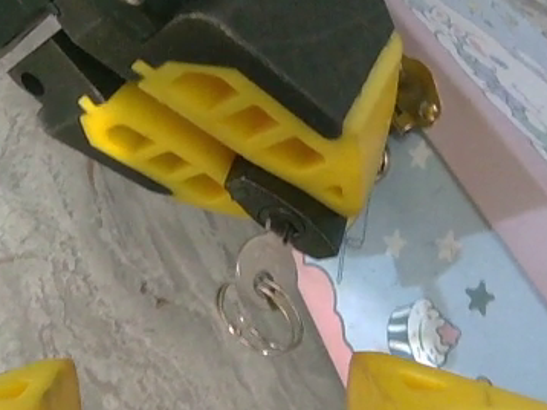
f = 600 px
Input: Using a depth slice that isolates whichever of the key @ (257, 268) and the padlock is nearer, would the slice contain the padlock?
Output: yes
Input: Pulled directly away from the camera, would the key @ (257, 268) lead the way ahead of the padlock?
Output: yes
